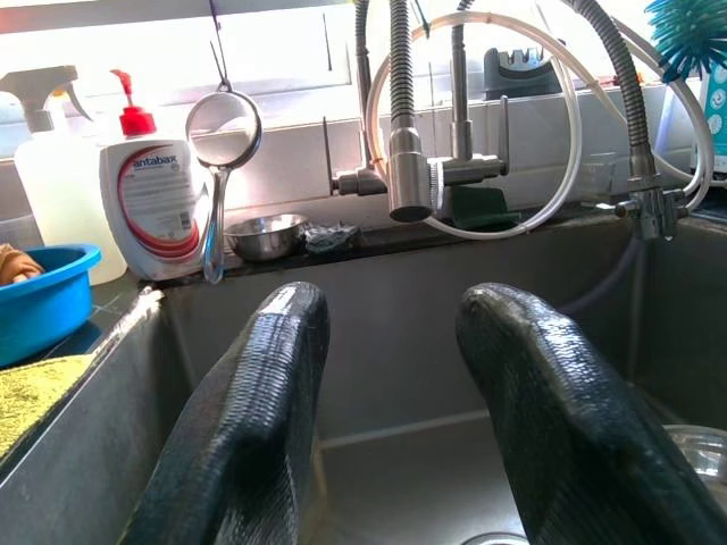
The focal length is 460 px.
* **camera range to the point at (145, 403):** 13 inches
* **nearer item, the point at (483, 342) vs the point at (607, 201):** the point at (483, 342)
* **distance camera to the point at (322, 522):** 16 inches
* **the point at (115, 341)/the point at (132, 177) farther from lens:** the point at (132, 177)
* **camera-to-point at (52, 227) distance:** 16 inches
